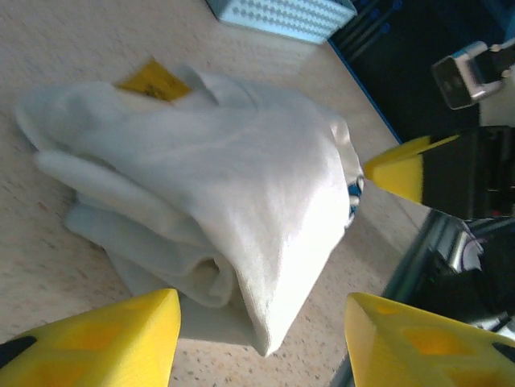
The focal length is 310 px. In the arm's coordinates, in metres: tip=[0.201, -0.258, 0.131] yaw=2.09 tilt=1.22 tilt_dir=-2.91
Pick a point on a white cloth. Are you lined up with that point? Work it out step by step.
White cloth: at (213, 195)
Where the gripper would land, going straight down: (124, 360)
Offset right in the picture ≈ -0.008 m (as if seen from straight overhead; perspective puts the point's pixel right of the landing spot)
Offset up in the picture ≈ 0.052 m
Picture right, in the arm's axes = (cos(yaw), sin(yaw)) = (cos(2.09), sin(2.09)) = (-0.496, 0.868)
Picture up, in the arm's axes = (-sin(yaw), cos(yaw)) = (-0.868, -0.496)
Move = offset right * picture right + offset up * picture up = -0.008 * (-0.496, 0.868) + 0.052 * (-0.868, -0.496) = (-0.041, -0.033) m
Goal = tip + move = (0.201, -0.258) + (-0.041, -0.033) = (0.160, -0.291) m
Distance to move = sqrt((-0.041)^2 + (-0.033)^2) = 0.053 m
Lined up (within 0.02 m)? 0.053 >= 0.02, so no
